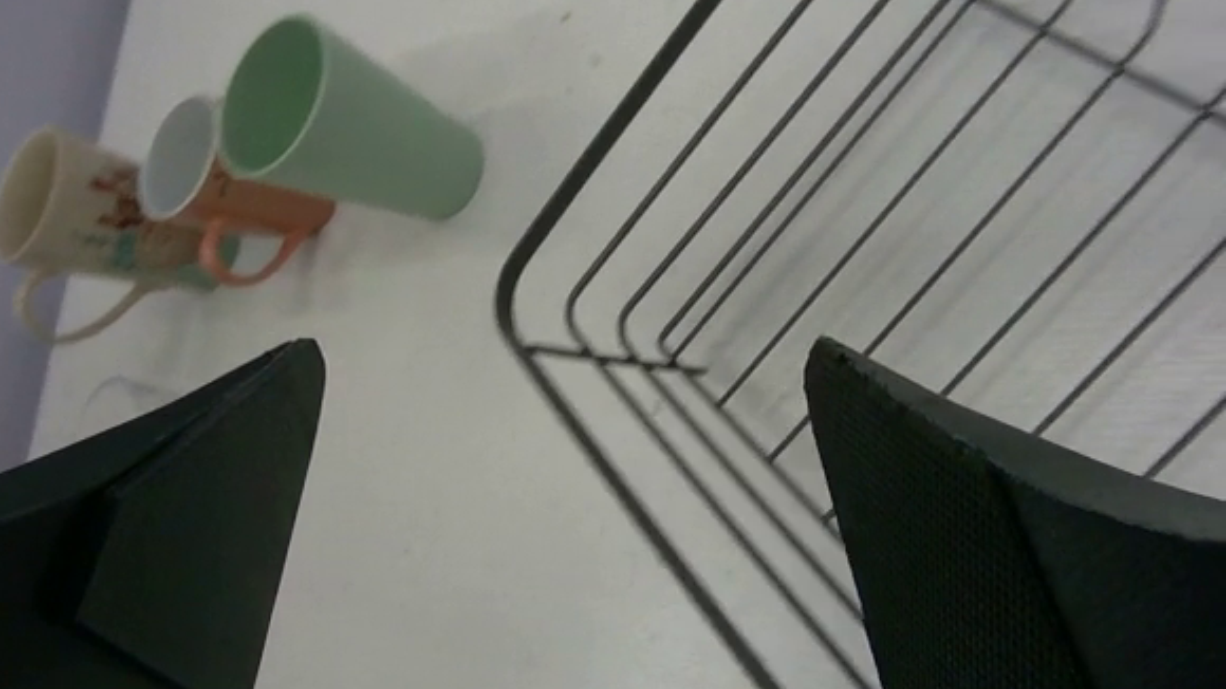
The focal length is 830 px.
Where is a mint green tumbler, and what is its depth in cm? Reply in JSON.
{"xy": [318, 119], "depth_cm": 38.3}
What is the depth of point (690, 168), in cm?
40.6
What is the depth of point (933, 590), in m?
0.10
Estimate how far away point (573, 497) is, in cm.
39.8
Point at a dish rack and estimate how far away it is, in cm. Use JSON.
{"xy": [956, 176], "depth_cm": 32.9}
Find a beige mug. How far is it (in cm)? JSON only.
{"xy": [68, 210], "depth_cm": 51.6}
